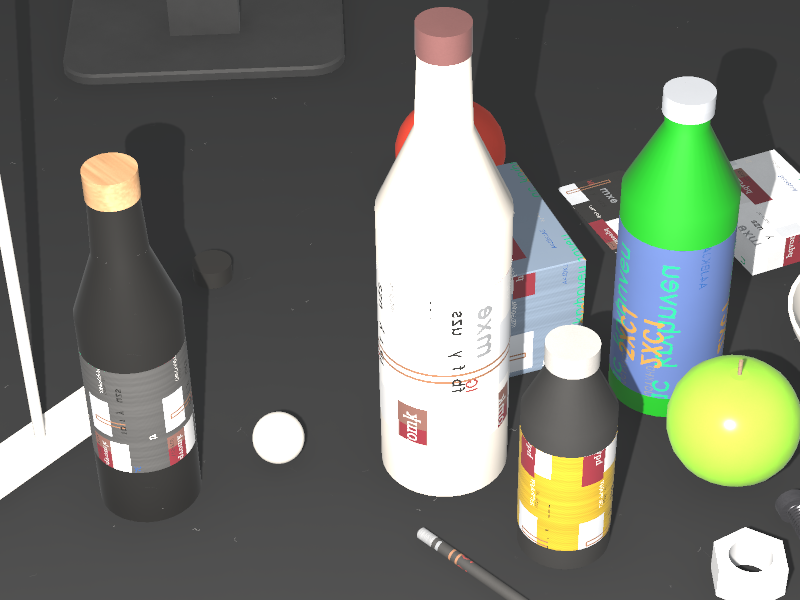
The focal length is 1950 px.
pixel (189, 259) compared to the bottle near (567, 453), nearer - the bottle near (567, 453)
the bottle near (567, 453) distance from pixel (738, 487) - 16 centimetres
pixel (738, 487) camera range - 116 centimetres
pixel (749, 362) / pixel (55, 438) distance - 42 centimetres
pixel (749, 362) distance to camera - 114 centimetres
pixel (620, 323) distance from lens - 118 centimetres
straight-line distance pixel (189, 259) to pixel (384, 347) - 27 centimetres
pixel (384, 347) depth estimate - 111 centimetres
